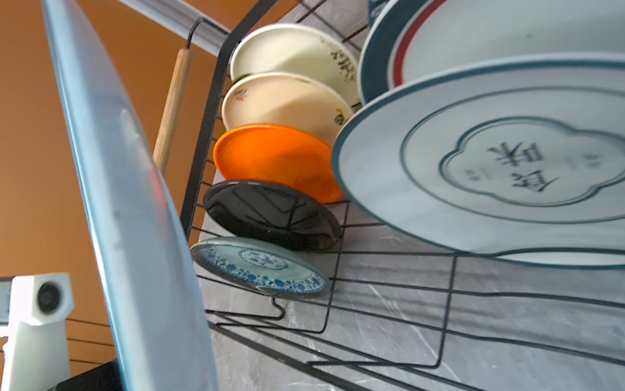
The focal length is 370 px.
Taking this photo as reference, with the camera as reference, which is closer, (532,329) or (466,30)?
(466,30)

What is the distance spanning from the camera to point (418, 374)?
31.3 centimetres

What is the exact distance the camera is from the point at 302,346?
1.307ft

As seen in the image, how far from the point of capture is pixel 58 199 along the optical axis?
1.971 feet

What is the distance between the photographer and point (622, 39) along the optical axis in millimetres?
207

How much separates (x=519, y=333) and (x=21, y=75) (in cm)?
77.3

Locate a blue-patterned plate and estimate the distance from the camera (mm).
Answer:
(260, 265), 372 mm

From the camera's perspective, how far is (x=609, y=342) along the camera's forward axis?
24.9 centimetres

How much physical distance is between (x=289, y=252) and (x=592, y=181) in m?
0.204

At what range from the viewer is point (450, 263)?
330 mm

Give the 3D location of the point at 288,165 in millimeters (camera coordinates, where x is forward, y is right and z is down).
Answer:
(395, -30, -29)

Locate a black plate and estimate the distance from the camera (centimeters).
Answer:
(272, 213), 37.4 centimeters

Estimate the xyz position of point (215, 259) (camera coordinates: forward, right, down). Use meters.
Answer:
(0.384, -0.107, 0.065)

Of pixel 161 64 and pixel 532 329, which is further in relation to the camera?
pixel 161 64

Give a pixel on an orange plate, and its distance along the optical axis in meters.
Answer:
(275,161), 0.393 meters

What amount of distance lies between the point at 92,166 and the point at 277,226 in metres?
0.333

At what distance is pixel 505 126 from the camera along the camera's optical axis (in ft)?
0.653

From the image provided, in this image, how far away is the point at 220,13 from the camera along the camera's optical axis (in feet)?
2.532

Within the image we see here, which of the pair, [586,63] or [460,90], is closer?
[586,63]

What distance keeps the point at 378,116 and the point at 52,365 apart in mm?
248
